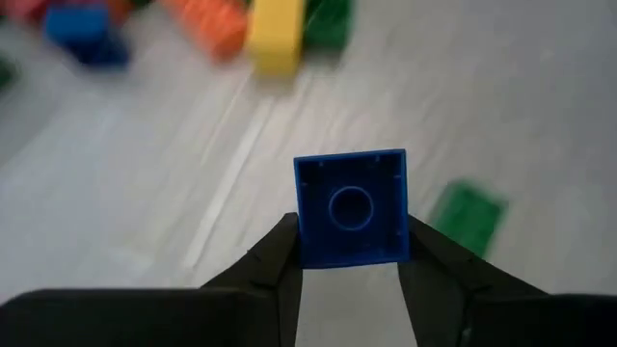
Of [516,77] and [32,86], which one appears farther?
[516,77]

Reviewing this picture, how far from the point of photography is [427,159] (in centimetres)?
20.4

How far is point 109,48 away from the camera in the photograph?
7.27 inches

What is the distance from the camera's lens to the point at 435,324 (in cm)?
7.2

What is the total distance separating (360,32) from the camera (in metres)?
0.227

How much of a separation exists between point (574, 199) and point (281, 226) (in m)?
0.214

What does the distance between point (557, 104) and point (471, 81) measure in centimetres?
6.5

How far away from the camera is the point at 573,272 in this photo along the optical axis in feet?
0.628

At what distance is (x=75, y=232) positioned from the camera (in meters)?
0.176

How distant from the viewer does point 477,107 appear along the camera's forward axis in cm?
21.8

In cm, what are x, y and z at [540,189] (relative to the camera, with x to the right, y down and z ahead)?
(15.2, 0.8, 20.5)

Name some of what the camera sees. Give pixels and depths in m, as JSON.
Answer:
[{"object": "white tabletop", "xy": [540, 115], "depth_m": 0.220}, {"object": "small square blue plastic brick", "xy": [351, 208], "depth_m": 0.091}]

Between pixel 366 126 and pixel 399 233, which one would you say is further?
pixel 366 126

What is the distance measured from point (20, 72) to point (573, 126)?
37.5cm

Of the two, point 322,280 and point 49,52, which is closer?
point 322,280

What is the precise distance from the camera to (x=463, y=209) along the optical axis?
0.175 meters

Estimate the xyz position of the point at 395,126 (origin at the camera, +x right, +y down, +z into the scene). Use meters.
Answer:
(0.057, -0.034, 0.209)

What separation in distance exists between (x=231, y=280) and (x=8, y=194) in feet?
0.647
